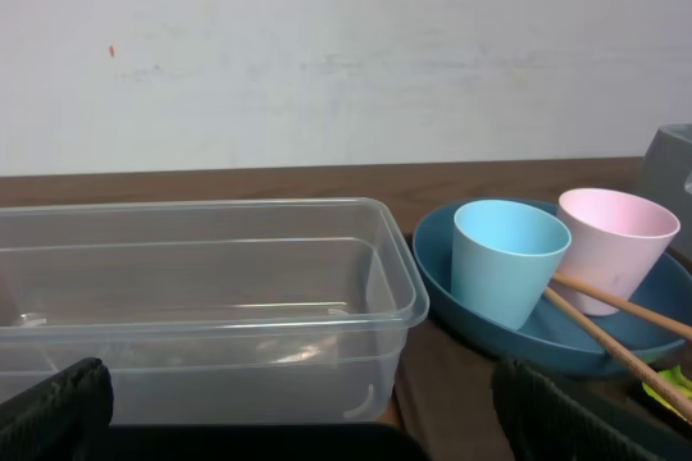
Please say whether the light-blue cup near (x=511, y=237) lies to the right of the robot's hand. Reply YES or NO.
YES.

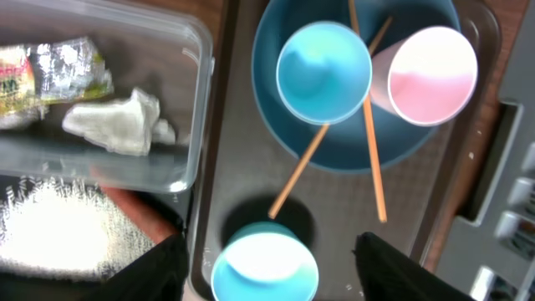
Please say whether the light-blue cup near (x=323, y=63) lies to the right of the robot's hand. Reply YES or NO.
YES.

